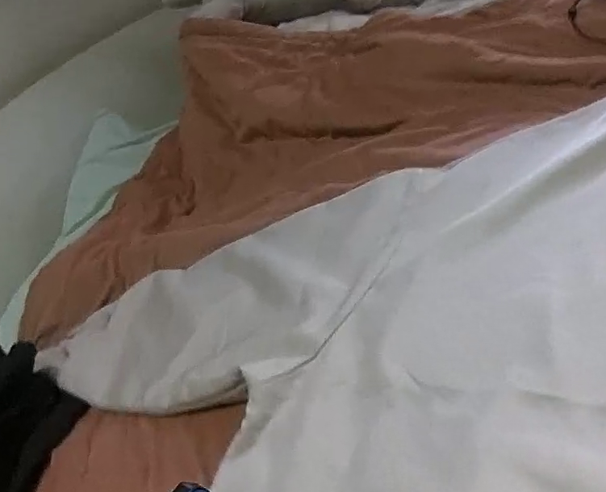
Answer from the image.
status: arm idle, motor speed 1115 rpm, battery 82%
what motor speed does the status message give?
the motor speed is 1115 rpm.
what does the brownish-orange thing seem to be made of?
it looks like it's made of soft, wrinkled fabric.
If I'm looking through this camera, how far away is the shirt at pixel x=573, y=315?
Approximately 25.1 cm.
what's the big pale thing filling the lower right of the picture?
a white garment with a sleeve
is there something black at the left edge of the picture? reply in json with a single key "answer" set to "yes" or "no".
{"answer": "yes"}
